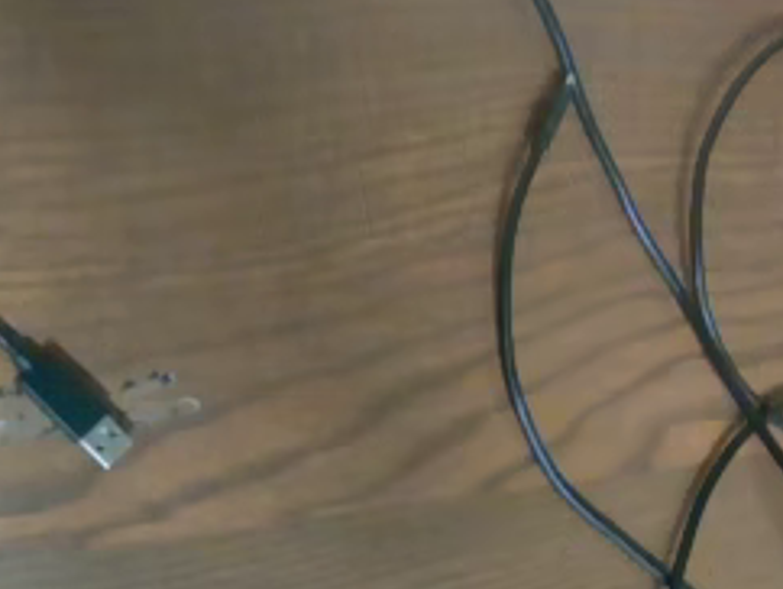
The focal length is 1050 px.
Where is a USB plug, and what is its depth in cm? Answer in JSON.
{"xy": [72, 396], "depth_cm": 33.2}
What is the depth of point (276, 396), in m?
0.363
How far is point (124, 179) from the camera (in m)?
0.345
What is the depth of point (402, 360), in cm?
38.0
